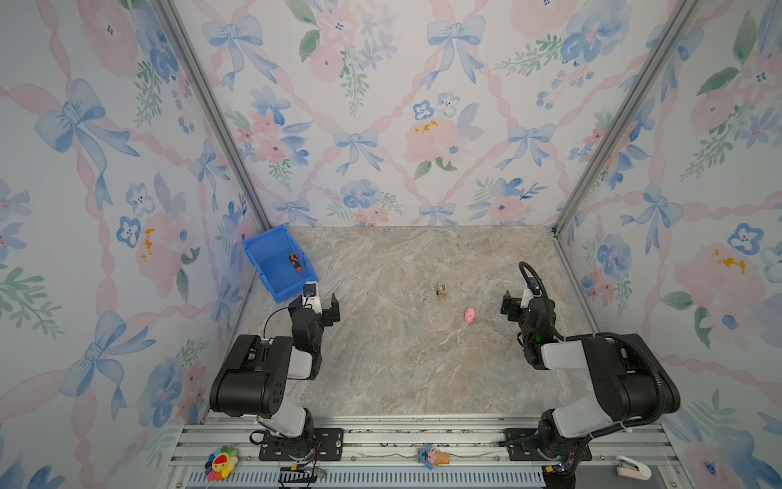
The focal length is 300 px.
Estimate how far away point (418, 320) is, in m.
0.977
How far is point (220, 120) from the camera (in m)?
0.891
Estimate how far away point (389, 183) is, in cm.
110.3
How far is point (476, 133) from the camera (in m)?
0.952
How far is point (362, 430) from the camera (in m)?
0.791
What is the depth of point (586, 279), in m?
1.087
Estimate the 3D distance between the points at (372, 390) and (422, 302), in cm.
32.2
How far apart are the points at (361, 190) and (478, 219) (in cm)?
48.4
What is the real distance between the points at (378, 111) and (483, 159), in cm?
38.0
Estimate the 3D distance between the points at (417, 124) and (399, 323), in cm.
62.2
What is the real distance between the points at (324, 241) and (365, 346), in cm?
46.2
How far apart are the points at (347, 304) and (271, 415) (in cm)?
56.3
